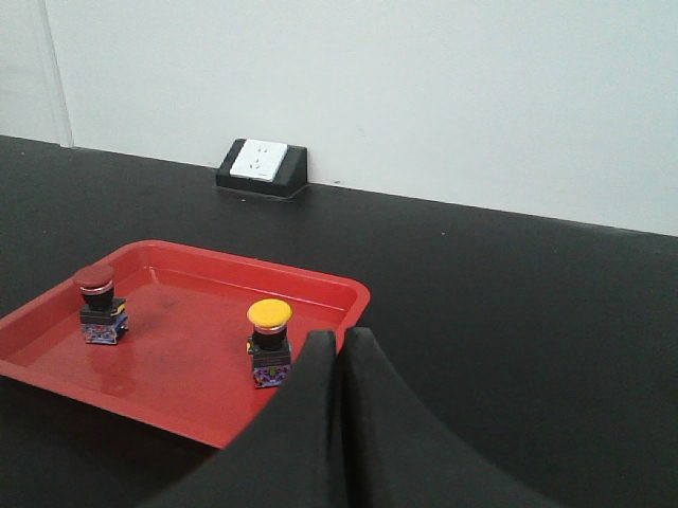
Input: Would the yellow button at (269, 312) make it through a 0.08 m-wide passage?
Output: Yes.
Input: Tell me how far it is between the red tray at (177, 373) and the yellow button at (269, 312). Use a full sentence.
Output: The estimated distance from the yellow button at (269, 312) to the red tray at (177, 373) is 0.118 m.
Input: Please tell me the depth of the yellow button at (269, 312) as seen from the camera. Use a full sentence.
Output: The distance from the camera to the yellow button at (269, 312) is 0.462 m.
